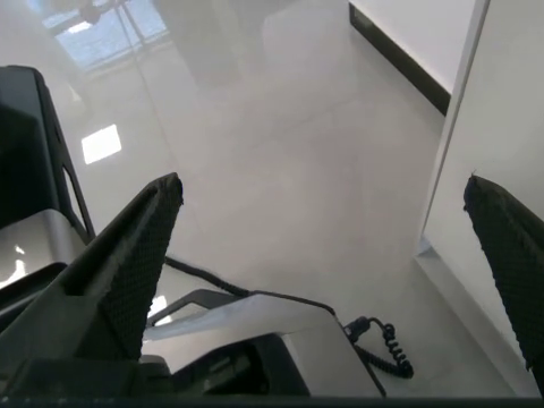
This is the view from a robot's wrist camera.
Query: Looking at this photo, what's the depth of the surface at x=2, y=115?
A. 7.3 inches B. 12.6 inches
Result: B
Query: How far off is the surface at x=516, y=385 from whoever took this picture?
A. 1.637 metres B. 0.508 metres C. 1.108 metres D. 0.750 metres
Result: B
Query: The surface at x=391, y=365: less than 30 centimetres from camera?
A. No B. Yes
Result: A
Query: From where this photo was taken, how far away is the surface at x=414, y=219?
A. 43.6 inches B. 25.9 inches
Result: B
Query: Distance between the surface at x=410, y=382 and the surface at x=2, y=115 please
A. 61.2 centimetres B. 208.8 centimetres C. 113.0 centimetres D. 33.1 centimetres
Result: A
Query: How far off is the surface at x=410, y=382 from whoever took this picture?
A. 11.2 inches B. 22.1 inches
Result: B
